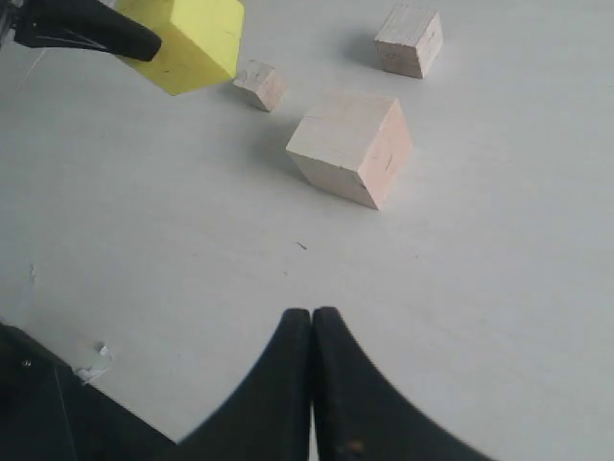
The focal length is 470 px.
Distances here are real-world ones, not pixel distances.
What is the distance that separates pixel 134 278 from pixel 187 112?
228mm

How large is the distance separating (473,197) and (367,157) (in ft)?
0.358

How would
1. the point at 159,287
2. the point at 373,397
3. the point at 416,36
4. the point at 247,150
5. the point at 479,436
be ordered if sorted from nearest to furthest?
the point at 373,397 < the point at 479,436 < the point at 416,36 < the point at 159,287 < the point at 247,150

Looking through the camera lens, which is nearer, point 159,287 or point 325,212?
point 325,212

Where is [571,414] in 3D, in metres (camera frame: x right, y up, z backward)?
(0.189, -0.144, -0.339)

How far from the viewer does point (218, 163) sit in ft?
1.877

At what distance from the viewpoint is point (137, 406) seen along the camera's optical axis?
47.4cm

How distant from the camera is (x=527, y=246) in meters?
0.399

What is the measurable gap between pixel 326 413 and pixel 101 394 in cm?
49.6

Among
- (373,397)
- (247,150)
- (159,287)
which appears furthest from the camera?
(247,150)

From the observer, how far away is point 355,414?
7.2 cm

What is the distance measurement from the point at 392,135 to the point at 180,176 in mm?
280

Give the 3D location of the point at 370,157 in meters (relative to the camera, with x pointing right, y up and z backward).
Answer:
(0.057, 0.047, -0.414)

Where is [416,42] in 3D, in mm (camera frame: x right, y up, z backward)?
(112, 169, -476)

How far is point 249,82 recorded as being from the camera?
0.561 metres

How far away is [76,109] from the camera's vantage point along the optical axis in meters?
0.726

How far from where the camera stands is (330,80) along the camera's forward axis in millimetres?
563

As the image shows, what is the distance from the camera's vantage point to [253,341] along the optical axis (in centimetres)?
45.6

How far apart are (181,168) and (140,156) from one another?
0.254ft

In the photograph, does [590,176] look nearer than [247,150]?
Yes

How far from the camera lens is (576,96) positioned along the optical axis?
0.441 meters

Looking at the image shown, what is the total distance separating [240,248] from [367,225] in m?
0.141

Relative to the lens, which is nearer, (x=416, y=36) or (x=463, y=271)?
(x=463, y=271)
